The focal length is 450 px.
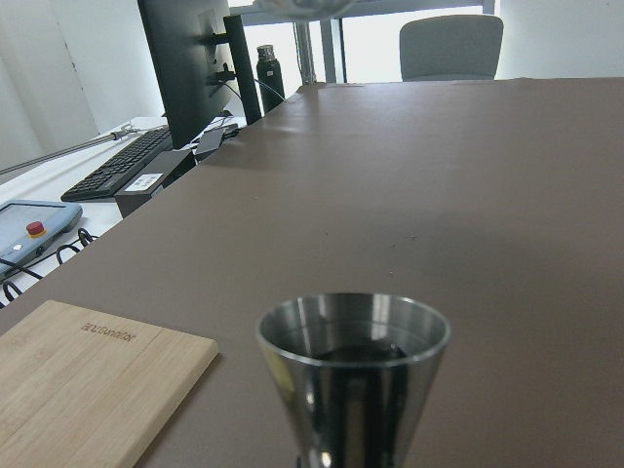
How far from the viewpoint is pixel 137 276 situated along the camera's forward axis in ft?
1.93

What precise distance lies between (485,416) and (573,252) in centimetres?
26.4

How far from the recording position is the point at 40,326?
1.626 ft

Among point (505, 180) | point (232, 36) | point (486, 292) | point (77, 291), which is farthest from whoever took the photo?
point (232, 36)

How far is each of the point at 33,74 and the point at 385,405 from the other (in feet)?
8.34

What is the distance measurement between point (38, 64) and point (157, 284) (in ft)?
6.69

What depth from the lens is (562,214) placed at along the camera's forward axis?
1.948 ft

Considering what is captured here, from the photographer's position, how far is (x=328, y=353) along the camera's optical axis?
5.12 inches

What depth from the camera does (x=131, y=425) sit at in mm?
372

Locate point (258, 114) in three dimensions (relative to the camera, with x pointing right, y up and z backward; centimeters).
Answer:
(-13.3, 30.2, -112.3)

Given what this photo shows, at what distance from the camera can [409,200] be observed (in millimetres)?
673

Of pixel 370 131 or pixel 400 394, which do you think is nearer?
pixel 400 394

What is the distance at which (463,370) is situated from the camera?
39.9cm

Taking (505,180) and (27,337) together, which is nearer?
(27,337)

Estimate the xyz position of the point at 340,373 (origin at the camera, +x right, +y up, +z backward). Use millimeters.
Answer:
(6, -28, -92)

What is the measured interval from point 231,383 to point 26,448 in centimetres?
16.9

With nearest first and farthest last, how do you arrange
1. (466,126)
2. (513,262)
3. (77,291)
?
(513,262), (77,291), (466,126)

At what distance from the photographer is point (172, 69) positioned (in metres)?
0.85

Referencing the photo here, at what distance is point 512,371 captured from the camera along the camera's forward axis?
1.285 ft

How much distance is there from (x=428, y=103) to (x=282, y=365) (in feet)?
3.43

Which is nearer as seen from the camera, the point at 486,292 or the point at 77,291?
the point at 486,292

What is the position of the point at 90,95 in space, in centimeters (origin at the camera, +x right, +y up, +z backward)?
(-104.3, 66.5, -212.4)

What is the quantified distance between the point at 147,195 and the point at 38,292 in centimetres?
35.6
